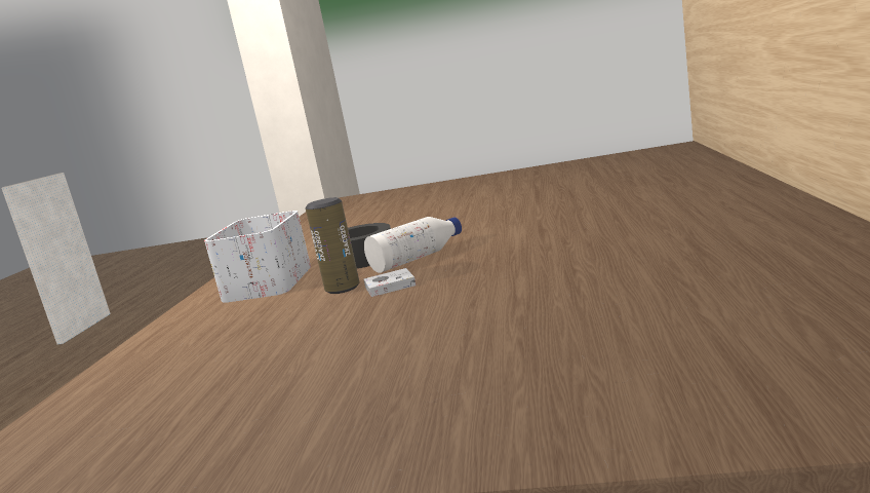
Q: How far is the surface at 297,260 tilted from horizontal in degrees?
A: 90
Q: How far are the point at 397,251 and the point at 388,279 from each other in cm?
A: 8.5
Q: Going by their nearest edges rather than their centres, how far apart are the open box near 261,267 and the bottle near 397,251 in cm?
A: 11.8
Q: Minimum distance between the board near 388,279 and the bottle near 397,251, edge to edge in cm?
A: 3.3
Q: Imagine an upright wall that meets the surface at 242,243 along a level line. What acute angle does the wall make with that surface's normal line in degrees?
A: 90
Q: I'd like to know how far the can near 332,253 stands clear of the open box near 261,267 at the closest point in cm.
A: 7.1
